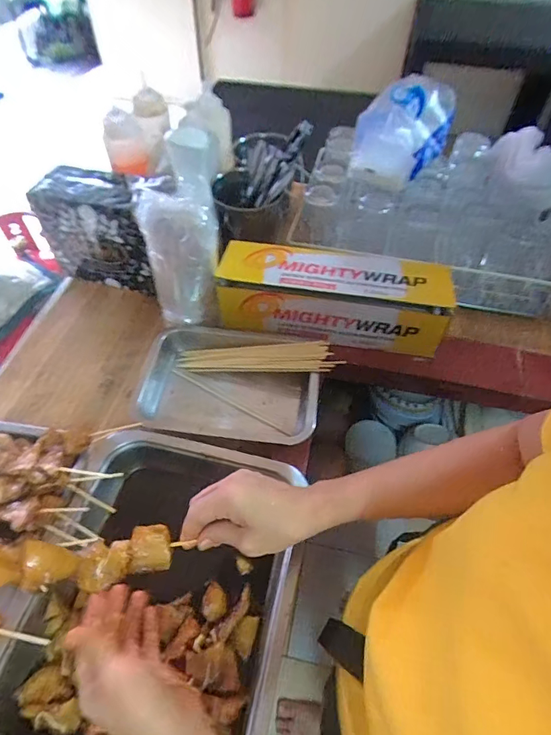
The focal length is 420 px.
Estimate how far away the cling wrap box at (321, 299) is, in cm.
69.4
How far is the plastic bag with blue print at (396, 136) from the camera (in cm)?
71.8
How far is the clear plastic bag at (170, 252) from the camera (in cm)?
62.7
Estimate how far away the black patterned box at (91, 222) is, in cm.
74.7
